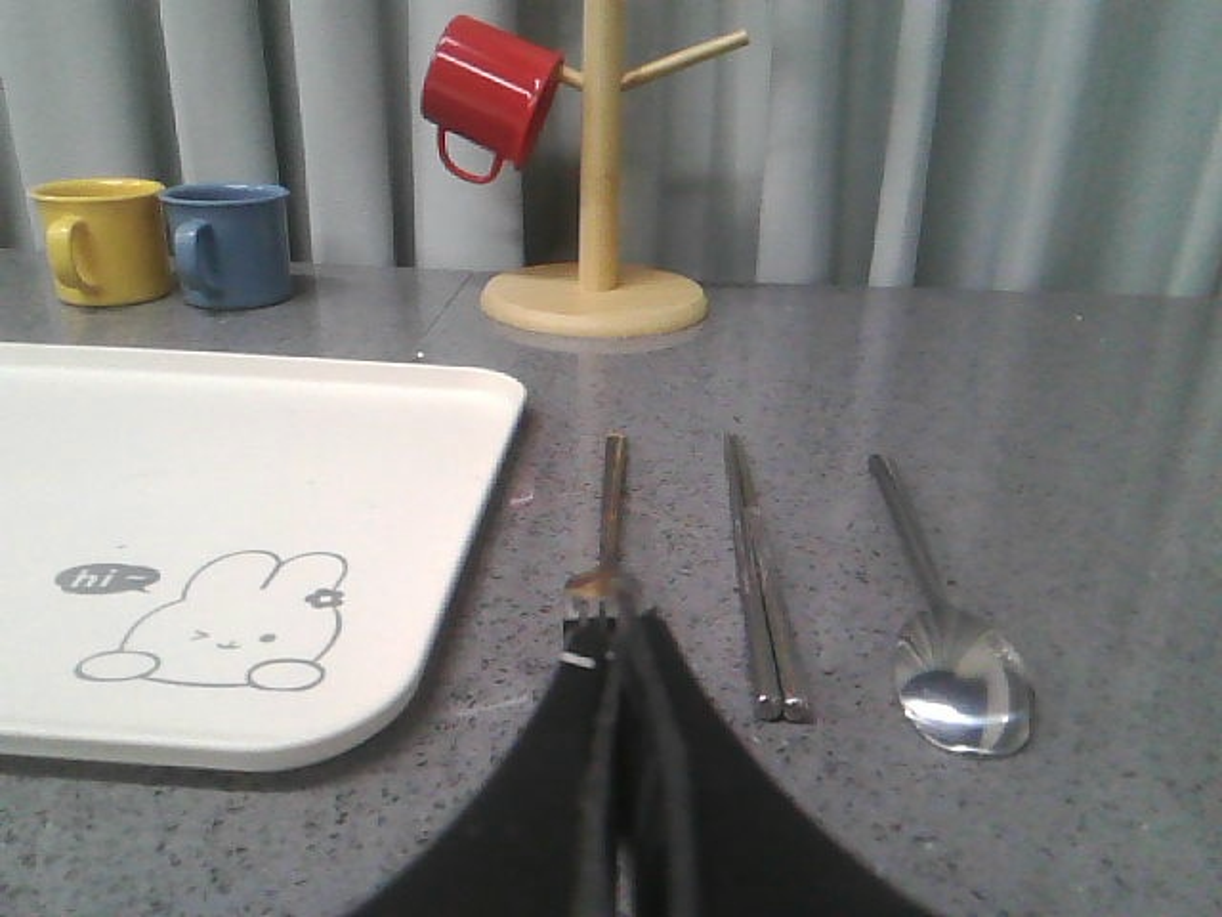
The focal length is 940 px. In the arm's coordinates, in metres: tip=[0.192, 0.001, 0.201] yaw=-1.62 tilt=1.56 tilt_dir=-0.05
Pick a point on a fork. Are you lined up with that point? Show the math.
Fork: at (608, 522)
Where the gripper would land, going straight down: below the image
Gap right in the image ≈ -0.003 m
Gap up in the image ≈ 0.213 m
Image right, in the arm's axes = (cos(yaw), sin(yaw)) = (cos(-1.62), sin(-1.62)) = (-0.049, -0.999)
Image up, in the arm's axes = (-sin(yaw), cos(yaw)) = (0.999, -0.049)
Move = gap right × image right + gap up × image up = -0.003 × (-0.049, -0.999) + 0.213 × (0.999, -0.049) = (0.213, -0.007) m
Target = tip + move = (0.192, 0.001) + (0.213, -0.007) = (0.405, -0.006) m
Distance to move = √(0.213² + (-0.007)²) = 0.213 m
Lined up (within 0.02 m)? 0.213 ≥ 0.02, so no
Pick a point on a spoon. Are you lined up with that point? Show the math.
Spoon: at (946, 640)
Where the gripper would land, going straight down: below the image
Gap right in the image ≈ 0.097 m
Gap up in the image ≈ 0.145 m
Image right, in the arm's axes = (cos(yaw), sin(yaw)) = (cos(-1.62), sin(-1.62)) = (-0.049, -0.999)
Image up, in the arm's axes = (-sin(yaw), cos(yaw)) = (0.999, -0.049)
Move = gap right × image right + gap up × image up = 0.097 × (-0.049, -0.999) + 0.145 × (0.999, -0.049) = (0.140, -0.104) m
Target = tip + move = (0.192, 0.001) + (0.140, -0.104) = (0.332, -0.103) m
Distance to move = √(0.140² + (-0.104)²) = 0.174 m
Lined up (within 0.02 m)? 0.174 ≥ 0.02, so no
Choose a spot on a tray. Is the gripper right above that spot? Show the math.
Tray: at (231, 497)
Where the gripper would land, going straight down: below the image
Gap right in the image ≈ -0.144 m
Gap up in the image ≈ 0.222 m
Image right, in the arm's axes = (cos(yaw), sin(yaw)) = (cos(-1.62), sin(-1.62)) = (-0.049, -0.999)
Image up, in the arm's axes = (-sin(yaw), cos(yaw)) = (0.999, -0.049)
Move = gap right × image right + gap up × image up = -0.144 × (-0.049, -0.999) + 0.222 × (0.999, -0.049) = (0.229, 0.133) m
Target = tip + move = (0.192, 0.001) + (0.229, 0.133) = (0.421, 0.134) m
Distance to move = √(0.229² + 0.133²) = 0.265 m
Lined up (within 0.02 m)? 0.265 ≥ 0.02, so no
